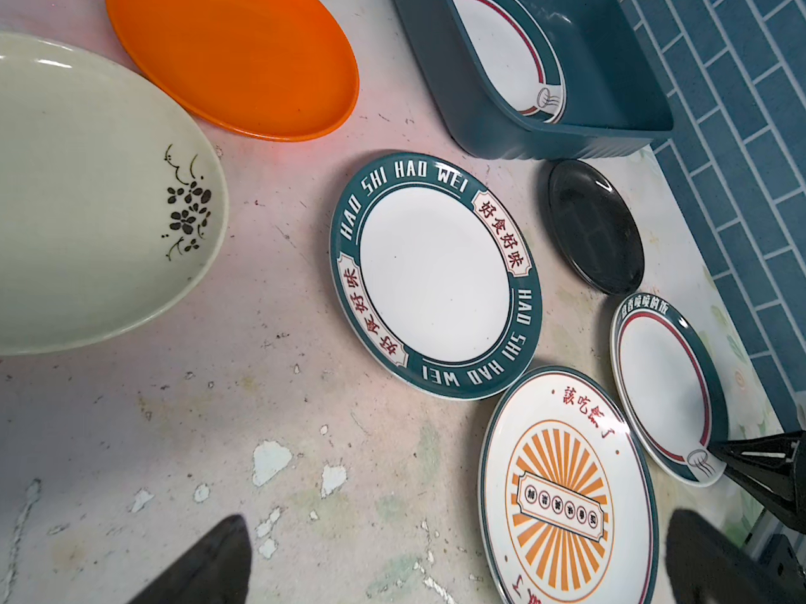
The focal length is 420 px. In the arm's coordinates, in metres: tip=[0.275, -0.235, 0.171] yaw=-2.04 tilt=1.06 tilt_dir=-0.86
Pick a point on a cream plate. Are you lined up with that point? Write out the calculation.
Cream plate: at (61, 235)
Where the gripper would land if it went straight down: (266, 527)
Gap right in the picture ≈ -0.117 m
Gap up in the picture ≈ 0.118 m
Picture right, in the arm's axes = (cos(yaw), sin(yaw)) = (cos(-2.04), sin(-2.04)) = (-0.452, -0.892)
Picture up, in the arm's axes = (-sin(yaw), cos(yaw)) = (0.892, -0.452)
Move = gap right × picture right + gap up × picture up = -0.117 × (-0.452, -0.892) + 0.118 × (0.892, -0.452) = (0.158, 0.051) m
Target = tip + move = (0.275, -0.235) + (0.158, 0.051) = (0.433, -0.184) m
Distance to move = √(0.158² + 0.051²) = 0.166 m
Lined up (within 0.02 m)? 0.166 ≥ 0.02, so no
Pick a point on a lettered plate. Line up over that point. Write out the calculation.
Lettered plate: at (437, 282)
Where the gripper would land if it went straight down: (266, 527)
Gap right in the picture ≈ 0.093 m
Gap up in the picture ≈ 0.151 m
Picture right, in the arm's axes = (cos(yaw), sin(yaw)) = (cos(-2.04), sin(-2.04)) = (-0.452, -0.892)
Picture up, in the arm's axes = (-sin(yaw), cos(yaw)) = (0.892, -0.452)
Move = gap right × picture right + gap up × picture up = 0.093 × (-0.452, -0.892) + 0.151 × (0.892, -0.452) = (0.093, -0.151) m
Target = tip + move = (0.275, -0.235) + (0.093, -0.151) = (0.368, -0.386) m
Distance to move = √(0.093² + (-0.151)²) = 0.177 m
Lined up to begin with (within 0.02 m)? 0.177 ≥ 0.02, so no
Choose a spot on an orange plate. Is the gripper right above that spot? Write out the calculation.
Orange plate: at (221, 26)
Where the gripper would land if it went straight down: (266, 527)
Gap right in the picture ≈ -0.085 m
Gap up in the picture ≈ 0.283 m
Picture right, in the arm's axes = (cos(yaw), sin(yaw)) = (cos(-2.04), sin(-2.04)) = (-0.452, -0.892)
Picture up, in the arm's axes = (-sin(yaw), cos(yaw)) = (0.892, -0.452)
Move = gap right × picture right + gap up × picture up = -0.085 × (-0.452, -0.892) + 0.283 × (0.892, -0.452) = (0.291, -0.052) m
Target = tip + move = (0.275, -0.235) + (0.291, -0.052) = (0.566, -0.287) m
Distance to move = √(0.291² + (-0.052)²) = 0.296 m
Lined up (within 0.02 m)? 0.296 ≥ 0.02, so no
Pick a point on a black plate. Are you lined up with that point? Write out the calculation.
Black plate: at (593, 224)
Where the gripper would land if it went straight down: (266, 527)
Gap right in the picture ≈ 0.285 m
Gap up in the picture ≈ 0.269 m
Picture right, in the arm's axes = (cos(yaw), sin(yaw)) = (cos(-2.04), sin(-2.04)) = (-0.452, -0.892)
Picture up, in the arm's axes = (-sin(yaw), cos(yaw)) = (0.892, -0.452)
Move = gap right × picture right + gap up × picture up = 0.285 × (-0.452, -0.892) + 0.269 × (0.892, -0.452) = (0.111, -0.376) m
Target = tip + move = (0.275, -0.235) + (0.111, -0.376) = (0.386, -0.611) m
Distance to move = √(0.111² + (-0.376)²) = 0.392 m
Lined up (within 0.02 m)? 0.392 ≥ 0.02, so no
